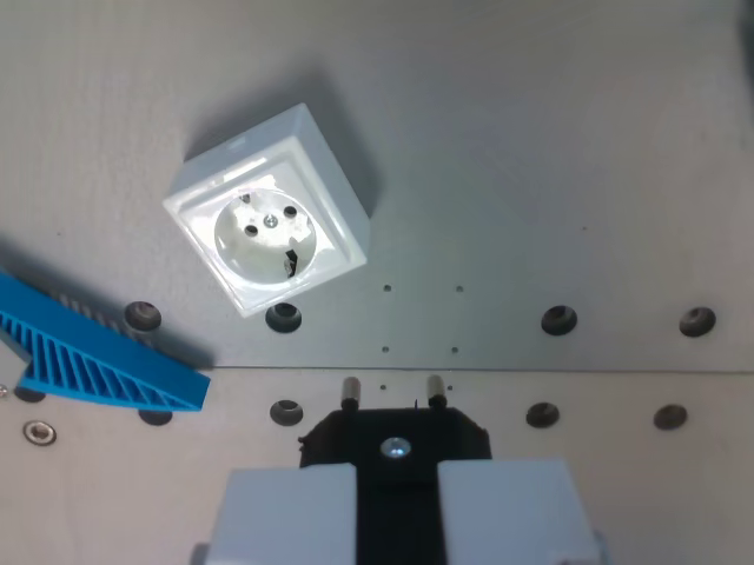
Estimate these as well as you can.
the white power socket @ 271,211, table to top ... 5.1 centimeters
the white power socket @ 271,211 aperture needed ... 7.1 centimeters
